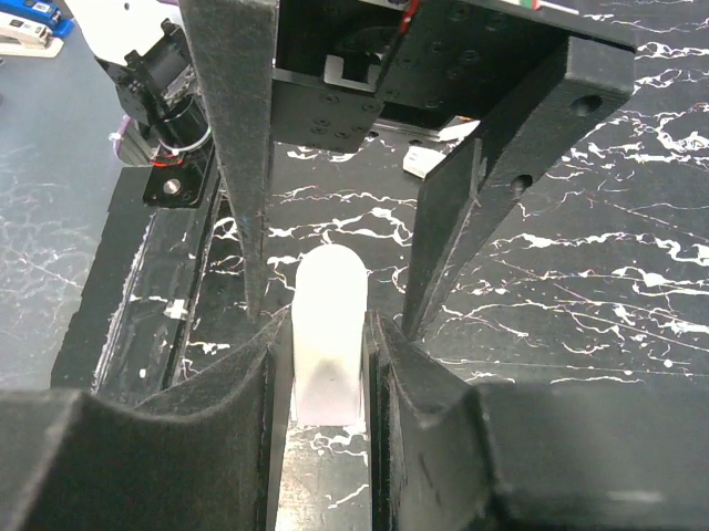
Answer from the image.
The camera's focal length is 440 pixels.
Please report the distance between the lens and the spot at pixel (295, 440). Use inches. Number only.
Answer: 15.0
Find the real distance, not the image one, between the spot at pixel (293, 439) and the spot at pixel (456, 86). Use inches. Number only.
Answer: 13.1
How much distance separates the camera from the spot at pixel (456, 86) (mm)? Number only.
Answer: 135
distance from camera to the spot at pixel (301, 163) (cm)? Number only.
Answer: 50.7
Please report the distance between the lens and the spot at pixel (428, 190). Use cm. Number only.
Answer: 18.9
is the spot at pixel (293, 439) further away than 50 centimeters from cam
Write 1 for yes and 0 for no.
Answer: 0
